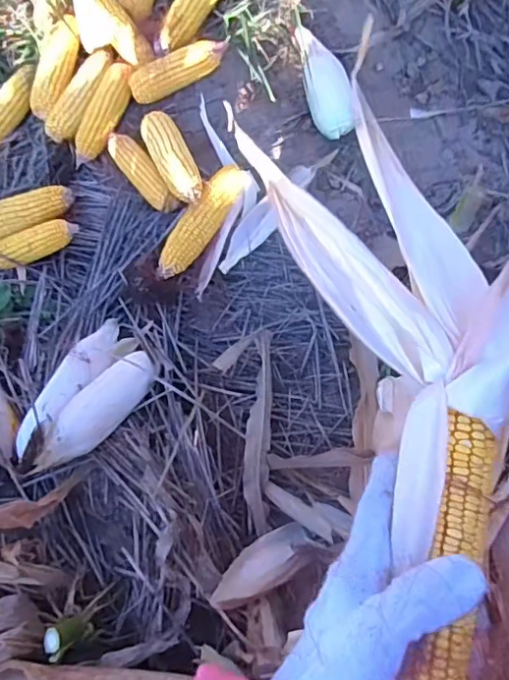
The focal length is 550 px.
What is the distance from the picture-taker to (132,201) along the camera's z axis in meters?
0.872

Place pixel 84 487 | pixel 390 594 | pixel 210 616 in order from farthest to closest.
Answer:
pixel 84 487 > pixel 210 616 > pixel 390 594

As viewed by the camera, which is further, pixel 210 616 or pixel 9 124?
pixel 9 124

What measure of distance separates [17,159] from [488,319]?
0.862 meters

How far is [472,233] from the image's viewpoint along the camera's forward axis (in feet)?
2.698

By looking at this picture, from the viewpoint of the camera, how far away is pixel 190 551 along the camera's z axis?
61.8cm

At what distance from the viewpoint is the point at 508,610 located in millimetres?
559

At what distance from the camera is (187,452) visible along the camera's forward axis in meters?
0.700

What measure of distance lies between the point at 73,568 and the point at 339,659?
56.3cm

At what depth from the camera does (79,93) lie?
901 millimetres

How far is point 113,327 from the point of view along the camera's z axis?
0.816 m

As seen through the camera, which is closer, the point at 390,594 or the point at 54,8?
the point at 390,594

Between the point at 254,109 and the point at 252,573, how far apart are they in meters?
0.701

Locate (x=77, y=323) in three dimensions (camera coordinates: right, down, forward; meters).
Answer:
(-0.267, -0.024, 0.829)

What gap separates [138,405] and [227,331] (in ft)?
0.562

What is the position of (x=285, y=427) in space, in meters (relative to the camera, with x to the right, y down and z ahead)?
(0.043, 0.123, 0.763)

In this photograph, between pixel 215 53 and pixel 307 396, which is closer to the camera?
pixel 307 396

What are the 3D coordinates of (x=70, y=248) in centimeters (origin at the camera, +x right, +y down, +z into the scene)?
(-29.3, -14.5, 87.9)

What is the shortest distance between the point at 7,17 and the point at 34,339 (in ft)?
1.897

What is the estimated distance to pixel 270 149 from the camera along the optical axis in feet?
2.871

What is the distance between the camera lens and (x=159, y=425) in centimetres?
75.5

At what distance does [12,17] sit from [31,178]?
285 millimetres

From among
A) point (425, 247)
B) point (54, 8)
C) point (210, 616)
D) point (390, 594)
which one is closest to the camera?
point (390, 594)
